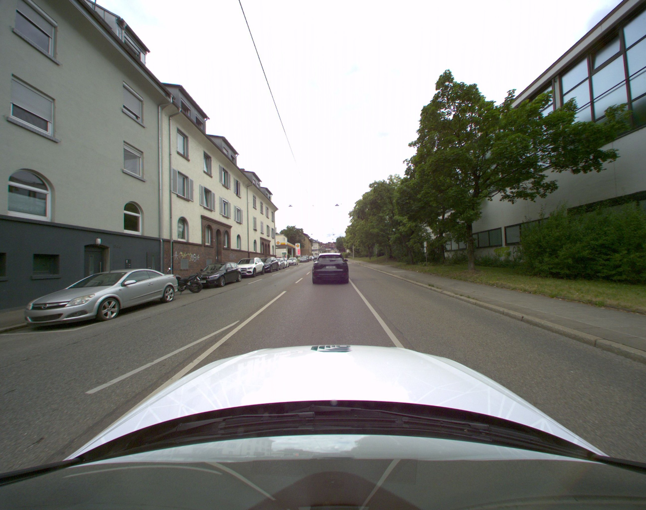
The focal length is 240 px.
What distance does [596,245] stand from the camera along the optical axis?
8849mm

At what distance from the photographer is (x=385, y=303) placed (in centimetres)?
741

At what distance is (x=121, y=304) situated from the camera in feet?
23.8

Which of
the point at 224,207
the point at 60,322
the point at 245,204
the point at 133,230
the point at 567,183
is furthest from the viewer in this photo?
the point at 245,204

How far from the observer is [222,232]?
77.3 feet

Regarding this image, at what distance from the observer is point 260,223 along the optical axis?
36.7m

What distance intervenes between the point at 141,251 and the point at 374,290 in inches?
503

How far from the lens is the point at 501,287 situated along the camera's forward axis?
9.00 m

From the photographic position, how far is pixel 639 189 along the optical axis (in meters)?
9.70

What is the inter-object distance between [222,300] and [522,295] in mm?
10039

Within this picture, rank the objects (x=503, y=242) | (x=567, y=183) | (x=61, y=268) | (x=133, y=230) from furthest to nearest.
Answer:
(x=503, y=242), (x=133, y=230), (x=567, y=183), (x=61, y=268)

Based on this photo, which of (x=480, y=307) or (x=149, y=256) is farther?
(x=149, y=256)

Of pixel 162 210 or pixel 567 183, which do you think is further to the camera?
pixel 162 210

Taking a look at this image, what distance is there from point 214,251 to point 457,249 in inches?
895

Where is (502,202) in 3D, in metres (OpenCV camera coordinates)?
(12.59, -3.62, 17.38)

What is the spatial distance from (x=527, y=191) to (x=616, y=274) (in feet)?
24.6

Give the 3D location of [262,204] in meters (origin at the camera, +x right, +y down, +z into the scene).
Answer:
(-10.28, -7.63, 38.32)

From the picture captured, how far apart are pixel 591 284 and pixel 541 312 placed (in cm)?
419

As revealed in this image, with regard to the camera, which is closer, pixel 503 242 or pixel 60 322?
pixel 60 322

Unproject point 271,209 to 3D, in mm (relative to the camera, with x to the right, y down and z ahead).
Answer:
(-10194, -7862, 43529)

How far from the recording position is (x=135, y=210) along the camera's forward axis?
50.1ft

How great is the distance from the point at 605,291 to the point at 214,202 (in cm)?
2461

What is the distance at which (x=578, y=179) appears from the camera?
12.0m
